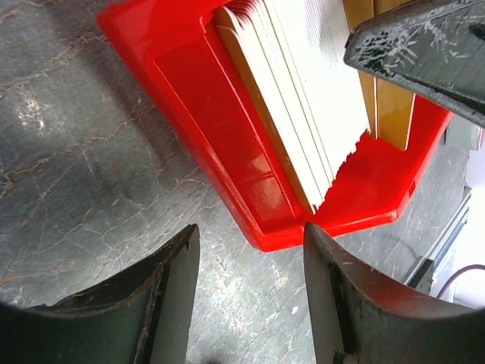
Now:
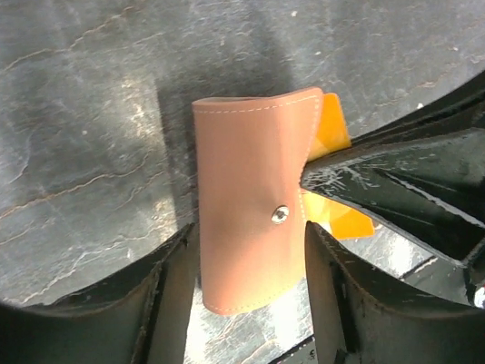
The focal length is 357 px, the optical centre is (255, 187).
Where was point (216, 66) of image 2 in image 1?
out of view
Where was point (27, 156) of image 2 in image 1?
out of view
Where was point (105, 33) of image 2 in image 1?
out of view
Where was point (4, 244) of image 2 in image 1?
out of view
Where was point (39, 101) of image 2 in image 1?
out of view
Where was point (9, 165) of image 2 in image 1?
out of view
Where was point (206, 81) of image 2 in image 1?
out of view
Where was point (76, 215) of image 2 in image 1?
out of view
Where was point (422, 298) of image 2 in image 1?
on the gripper
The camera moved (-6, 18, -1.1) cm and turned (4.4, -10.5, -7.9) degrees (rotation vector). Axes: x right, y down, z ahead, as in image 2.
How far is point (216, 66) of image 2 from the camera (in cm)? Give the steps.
Match in image 1: out of view, so can't triangulate
Depth ≈ 16.5 cm
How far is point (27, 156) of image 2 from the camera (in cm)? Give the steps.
Match in image 1: out of view, so can't triangulate
Depth ≈ 13.2 cm
